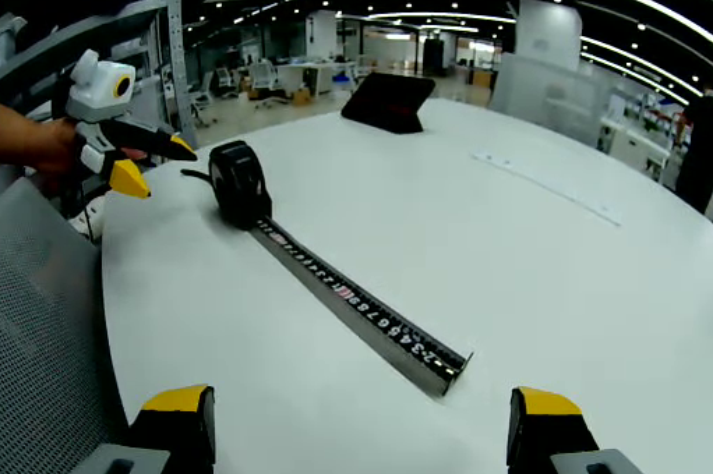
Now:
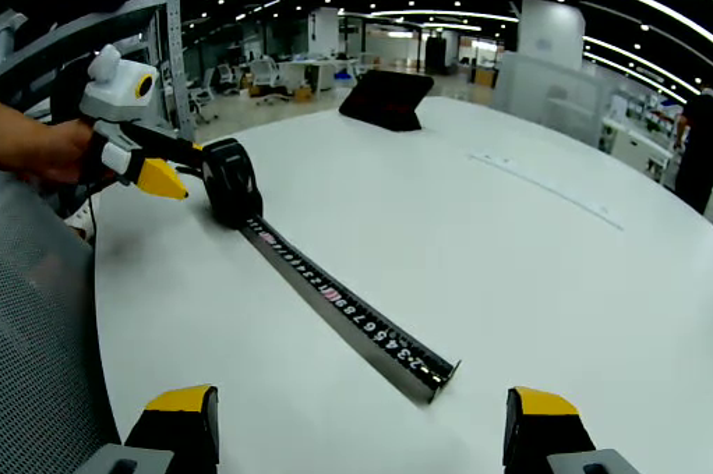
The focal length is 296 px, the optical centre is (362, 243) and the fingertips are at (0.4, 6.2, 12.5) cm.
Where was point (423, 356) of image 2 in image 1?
[436, 350]
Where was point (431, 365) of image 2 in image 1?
[444, 358]
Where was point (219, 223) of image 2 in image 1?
[228, 224]
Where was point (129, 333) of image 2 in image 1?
[137, 334]
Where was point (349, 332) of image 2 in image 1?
[363, 328]
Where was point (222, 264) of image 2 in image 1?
[230, 263]
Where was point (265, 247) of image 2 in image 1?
[276, 247]
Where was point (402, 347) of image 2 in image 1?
[416, 342]
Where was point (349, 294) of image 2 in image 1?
[362, 292]
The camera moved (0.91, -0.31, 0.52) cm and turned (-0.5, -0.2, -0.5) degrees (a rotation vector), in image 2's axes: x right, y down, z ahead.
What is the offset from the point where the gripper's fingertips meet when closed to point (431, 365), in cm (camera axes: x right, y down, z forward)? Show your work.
Same point in image 1: (444, 358)
Lens distortion: too large to triangulate
Estimated depth ~ 16.1 cm
Right of the camera ~ 4.1 cm
Down from the camera ~ 7.2 cm
From the fingertips = (right, down, depth) - fingertips = (4.1, 7.2, 16.1) - (0.4, 6.2, 12.5) = (3.7, 1.0, 3.6) cm
Between the fingers? no
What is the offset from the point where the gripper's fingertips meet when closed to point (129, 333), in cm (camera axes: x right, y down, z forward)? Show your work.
Same point in image 1: (137, 334)
Lens distortion: too large to triangulate
Estimated depth ~ 17.5 cm
Right of the camera ~ -18.7 cm
Down from the camera ~ 7.2 cm
From the fingertips = (right, down, depth) - fingertips = (-18.7, 7.2, 17.5) - (0.4, 6.2, 12.5) = (-19.1, 1.0, 5.0) cm
Between the fingers? no
